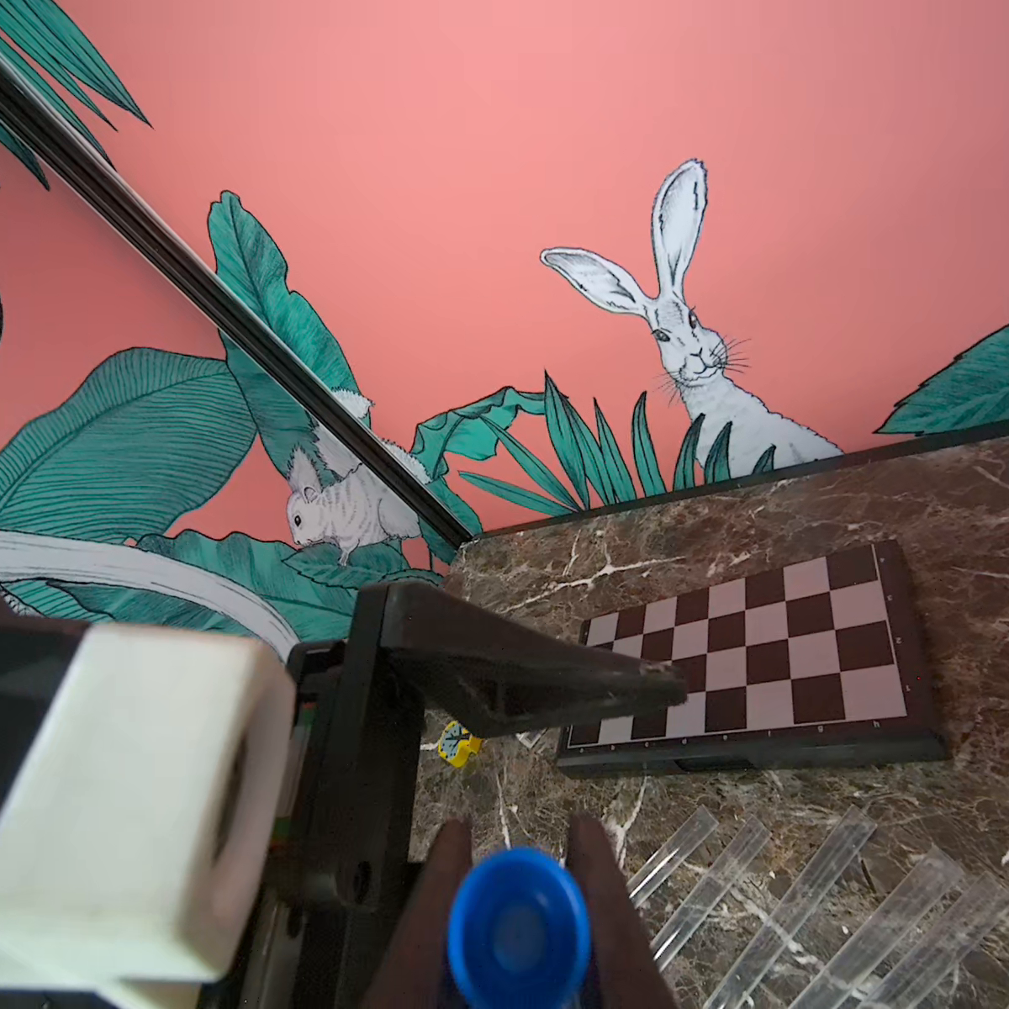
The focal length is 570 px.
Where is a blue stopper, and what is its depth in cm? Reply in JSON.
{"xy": [521, 927], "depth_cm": 6.8}
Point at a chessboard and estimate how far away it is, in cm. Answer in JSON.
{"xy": [796, 646], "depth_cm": 40.8}
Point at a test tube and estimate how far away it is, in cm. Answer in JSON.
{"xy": [746, 846], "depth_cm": 37.4}
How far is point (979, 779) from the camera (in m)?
0.32
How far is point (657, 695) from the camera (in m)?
0.15
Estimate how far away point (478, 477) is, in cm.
86.0
